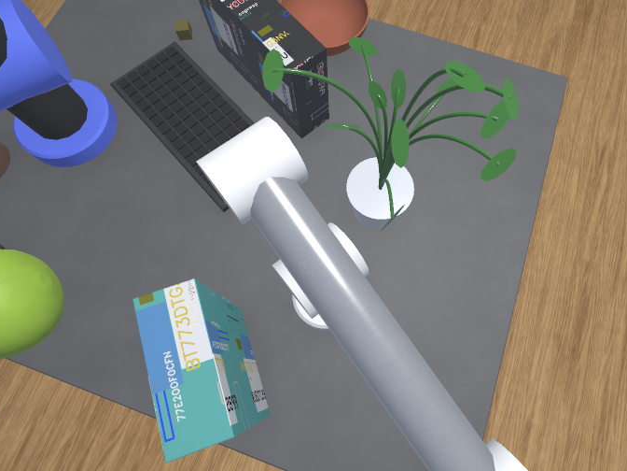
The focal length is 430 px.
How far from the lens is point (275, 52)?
355mm

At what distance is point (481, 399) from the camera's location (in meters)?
0.56

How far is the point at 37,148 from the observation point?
675 millimetres

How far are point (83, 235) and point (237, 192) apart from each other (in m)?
0.41

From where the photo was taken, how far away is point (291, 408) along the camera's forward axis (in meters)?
0.57

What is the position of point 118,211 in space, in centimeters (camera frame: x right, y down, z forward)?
(-29.3, -3.6, 67.4)

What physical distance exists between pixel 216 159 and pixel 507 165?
0.24m

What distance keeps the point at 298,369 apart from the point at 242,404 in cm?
15.3

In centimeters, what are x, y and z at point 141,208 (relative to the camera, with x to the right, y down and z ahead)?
(-26.0, -4.1, 67.4)

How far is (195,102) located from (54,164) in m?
0.23

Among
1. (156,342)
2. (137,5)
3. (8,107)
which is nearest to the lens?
(156,342)

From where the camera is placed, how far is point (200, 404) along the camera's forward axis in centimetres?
38.7

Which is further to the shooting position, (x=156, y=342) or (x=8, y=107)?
(x=8, y=107)

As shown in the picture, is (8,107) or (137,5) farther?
(137,5)

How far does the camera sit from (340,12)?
758mm

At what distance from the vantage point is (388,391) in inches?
13.62

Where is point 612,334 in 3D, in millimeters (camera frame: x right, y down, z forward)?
(941, 310, 1268)

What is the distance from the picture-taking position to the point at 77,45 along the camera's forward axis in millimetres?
776

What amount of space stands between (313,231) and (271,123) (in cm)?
10.1

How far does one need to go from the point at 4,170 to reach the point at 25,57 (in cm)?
24.3

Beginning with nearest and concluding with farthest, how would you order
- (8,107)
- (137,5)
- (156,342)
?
(156,342), (8,107), (137,5)

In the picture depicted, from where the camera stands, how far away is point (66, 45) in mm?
777
